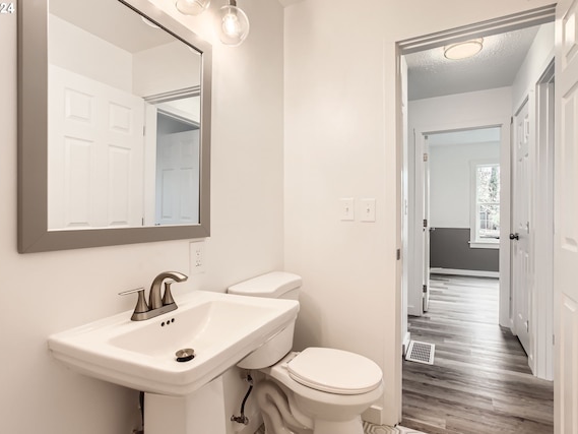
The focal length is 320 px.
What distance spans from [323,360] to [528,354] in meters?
1.96

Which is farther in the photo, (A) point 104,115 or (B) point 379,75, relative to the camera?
(B) point 379,75

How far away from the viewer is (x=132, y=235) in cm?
109

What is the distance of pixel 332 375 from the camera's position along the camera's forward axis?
4.39ft

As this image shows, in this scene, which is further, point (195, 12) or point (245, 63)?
point (245, 63)

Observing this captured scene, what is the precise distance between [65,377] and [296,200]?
1.38m

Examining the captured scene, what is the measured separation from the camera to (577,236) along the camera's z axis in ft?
3.48

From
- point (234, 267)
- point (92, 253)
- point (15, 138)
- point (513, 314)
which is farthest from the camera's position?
point (513, 314)

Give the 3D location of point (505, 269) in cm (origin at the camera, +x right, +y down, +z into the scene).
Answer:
(215, 53, 312)

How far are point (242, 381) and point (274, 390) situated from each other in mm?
173

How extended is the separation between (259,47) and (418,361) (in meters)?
2.48

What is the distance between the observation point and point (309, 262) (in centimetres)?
194

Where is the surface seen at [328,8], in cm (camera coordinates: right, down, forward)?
(23, -122, 185)

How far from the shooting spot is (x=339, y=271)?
185 cm

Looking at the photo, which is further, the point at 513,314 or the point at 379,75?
the point at 513,314

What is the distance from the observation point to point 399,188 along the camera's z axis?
5.66 ft

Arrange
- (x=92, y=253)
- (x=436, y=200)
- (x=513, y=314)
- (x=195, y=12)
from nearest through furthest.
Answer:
(x=92, y=253)
(x=195, y=12)
(x=513, y=314)
(x=436, y=200)

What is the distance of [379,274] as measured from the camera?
173cm

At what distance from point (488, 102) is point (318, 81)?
2.32 m

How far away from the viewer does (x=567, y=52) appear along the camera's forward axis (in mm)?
1186

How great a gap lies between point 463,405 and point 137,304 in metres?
1.96

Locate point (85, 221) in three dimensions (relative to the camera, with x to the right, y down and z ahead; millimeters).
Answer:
(-611, 12, 963)

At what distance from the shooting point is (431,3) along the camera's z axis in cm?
160
